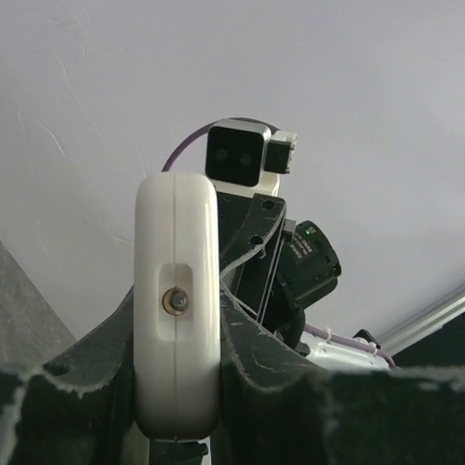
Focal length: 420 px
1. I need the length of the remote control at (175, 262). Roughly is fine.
approx. 6 centimeters
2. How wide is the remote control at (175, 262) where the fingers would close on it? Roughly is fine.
approx. 2 centimeters
